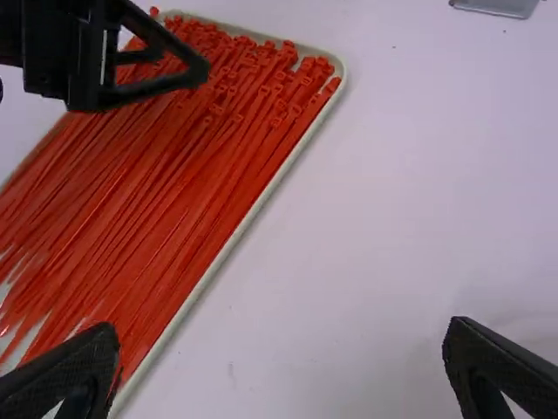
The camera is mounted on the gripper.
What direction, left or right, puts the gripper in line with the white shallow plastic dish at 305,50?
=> right
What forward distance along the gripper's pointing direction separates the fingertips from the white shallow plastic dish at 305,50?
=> 10.8 inches
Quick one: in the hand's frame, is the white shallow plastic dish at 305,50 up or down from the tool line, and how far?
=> 2.8 inches up
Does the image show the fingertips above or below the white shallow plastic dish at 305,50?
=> below
